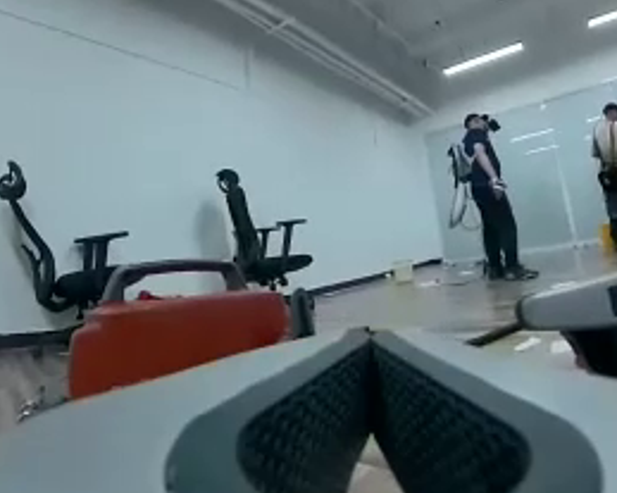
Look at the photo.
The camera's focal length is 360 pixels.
Taking the surface at (527,282) as the closer one, how much farther is the surface at (561,215)?
A. 2.08 metres
B. 0.97 metres
C. 4.47 metres
Answer: A
Judging by depth only, is the surface at (513,270) nearer to the viewer than the surface at (603,217)?
A. No
B. Yes
Answer: B
Give the depth of the surface at (84,170) relative to the camera.
A. 1.47 metres
B. 0.88 metres
C. 2.44 metres
Answer: C
From where the camera sits, does the surface at (553,215) lie nearer than the surface at (377,310)?
A. No
B. Yes
Answer: A
Please estimate how far the surface at (553,215) lies from the surface at (513,270).
A. 13.35 metres
B. 6.15 metres
C. 2.83 metres
Answer: C
Judging from the image, how far is the surface at (84,170) from the surface at (527,282)?
A. 1.13 metres
B. 0.64 metres
C. 3.58 metres
D. 2.01 metres
Answer: C
